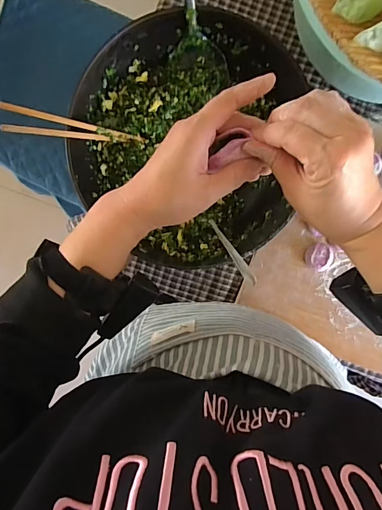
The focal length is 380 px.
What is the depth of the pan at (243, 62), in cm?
54.7
